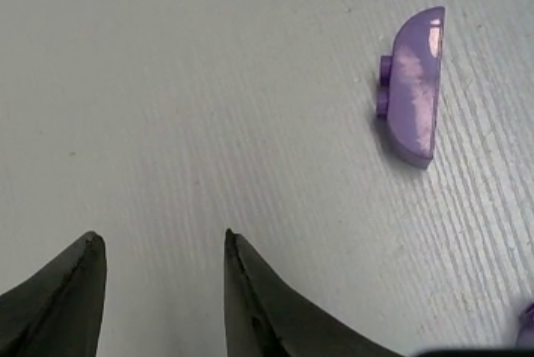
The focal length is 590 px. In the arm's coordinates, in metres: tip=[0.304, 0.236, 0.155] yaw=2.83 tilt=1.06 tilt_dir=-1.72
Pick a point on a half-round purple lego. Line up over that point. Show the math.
Half-round purple lego: pixel (414, 103)
Going straight down, the gripper lands at: (255, 260)
Gap right in the image: about 0.072 m
Gap up in the image: about 0.062 m
Image right, in the arm's axes = (cos(yaw), sin(yaw)) = (cos(2.83), sin(2.83)) = (-0.952, 0.307)
Image up, in the arm's axes = (-sin(yaw), cos(yaw)) = (-0.307, -0.952)
Move = gap right * image right + gap up * image up = 0.072 * (-0.952, 0.307) + 0.062 * (-0.307, -0.952) = (-0.088, -0.037) m
Target = tip + move = (0.304, 0.236) + (-0.088, -0.037) = (0.216, 0.199) m
Distance to move = sqrt((-0.088)^2 + (-0.037)^2) = 0.095 m
Lined up before moving (within 0.02 m)? 0.095 >= 0.02, so no
